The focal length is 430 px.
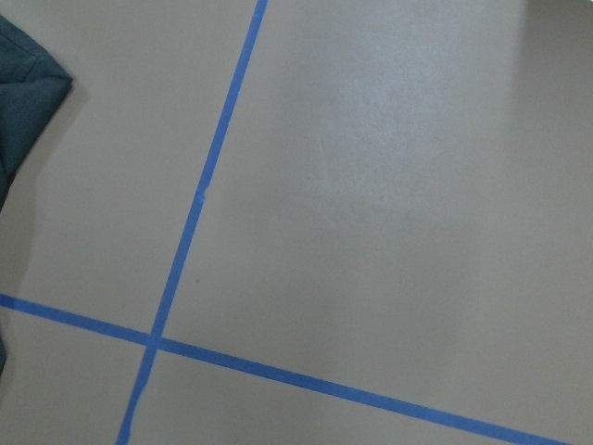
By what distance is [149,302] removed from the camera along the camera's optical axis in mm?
362

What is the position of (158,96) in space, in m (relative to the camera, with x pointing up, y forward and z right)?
(0.117, 0.402, -0.130)

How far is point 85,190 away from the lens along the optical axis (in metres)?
0.385

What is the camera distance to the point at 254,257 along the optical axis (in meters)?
0.367

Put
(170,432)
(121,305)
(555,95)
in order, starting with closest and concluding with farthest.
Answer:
(170,432) < (121,305) < (555,95)

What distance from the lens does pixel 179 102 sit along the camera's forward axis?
400 millimetres

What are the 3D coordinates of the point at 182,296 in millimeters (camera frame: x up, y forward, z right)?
(-63, 362, -97)

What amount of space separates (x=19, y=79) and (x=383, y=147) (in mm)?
342

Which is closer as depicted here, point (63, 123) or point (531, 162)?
point (531, 162)

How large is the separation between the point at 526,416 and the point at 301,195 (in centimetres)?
25.2

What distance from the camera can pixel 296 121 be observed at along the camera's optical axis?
39.2 centimetres

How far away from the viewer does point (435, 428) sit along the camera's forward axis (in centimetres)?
33.4

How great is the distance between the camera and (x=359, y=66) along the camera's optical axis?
1.318 ft

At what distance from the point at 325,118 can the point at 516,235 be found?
194 millimetres

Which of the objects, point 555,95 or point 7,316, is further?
point 555,95

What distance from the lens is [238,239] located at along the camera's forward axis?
1.216ft

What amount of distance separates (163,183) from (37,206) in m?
0.115

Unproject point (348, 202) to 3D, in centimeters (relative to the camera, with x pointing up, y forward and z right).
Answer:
(1.6, 37.4, 4.5)

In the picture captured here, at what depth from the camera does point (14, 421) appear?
1.133 feet

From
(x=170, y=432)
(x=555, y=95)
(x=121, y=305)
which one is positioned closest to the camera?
(x=170, y=432)

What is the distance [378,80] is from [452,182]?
0.116 metres

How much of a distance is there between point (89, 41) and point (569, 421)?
0.539m
